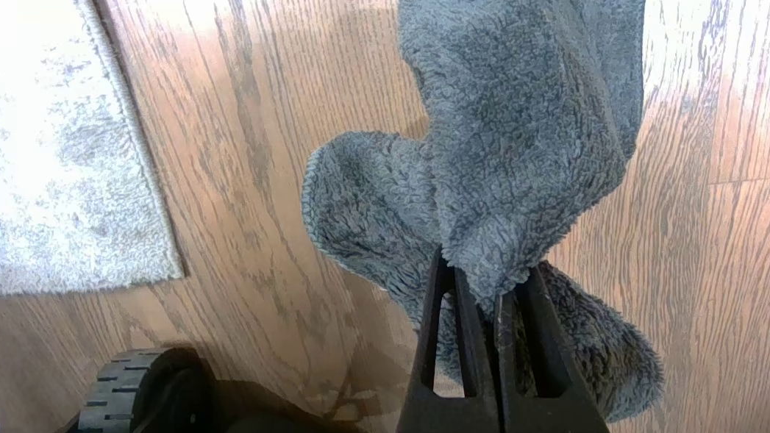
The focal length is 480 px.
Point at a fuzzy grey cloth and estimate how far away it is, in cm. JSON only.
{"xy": [69, 223], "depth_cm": 45.6}
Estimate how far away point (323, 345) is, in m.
0.529
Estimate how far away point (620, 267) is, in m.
0.485
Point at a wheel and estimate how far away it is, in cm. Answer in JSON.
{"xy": [125, 394], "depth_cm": 43.0}
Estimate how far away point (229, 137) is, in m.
0.441
